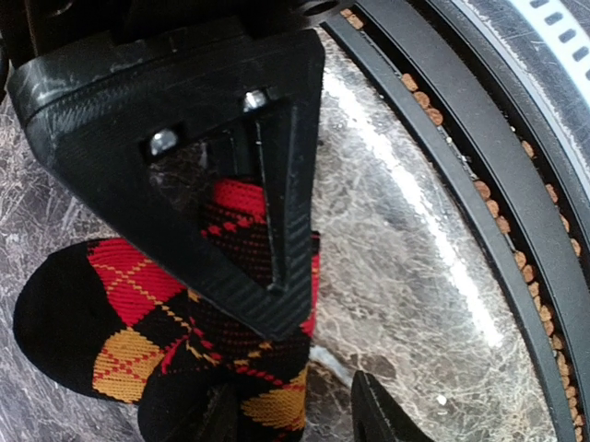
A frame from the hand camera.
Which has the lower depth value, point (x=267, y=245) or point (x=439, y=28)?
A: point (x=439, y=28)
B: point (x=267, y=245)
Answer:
B: point (x=267, y=245)
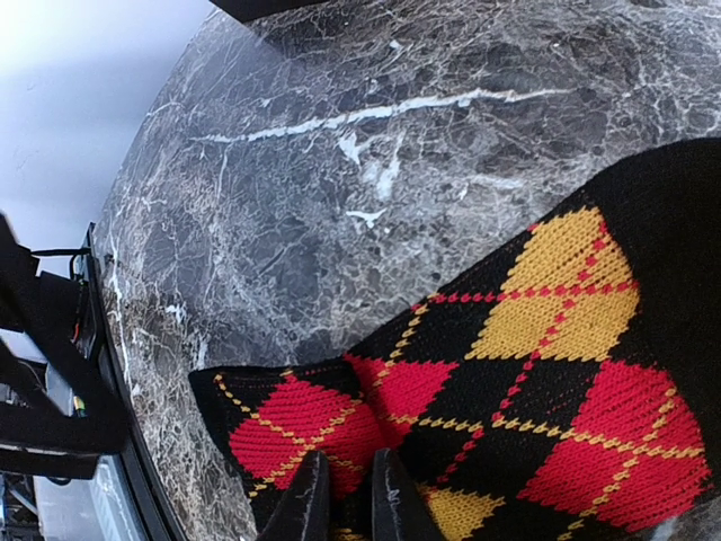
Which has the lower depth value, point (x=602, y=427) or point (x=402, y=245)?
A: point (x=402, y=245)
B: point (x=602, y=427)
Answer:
B: point (x=602, y=427)
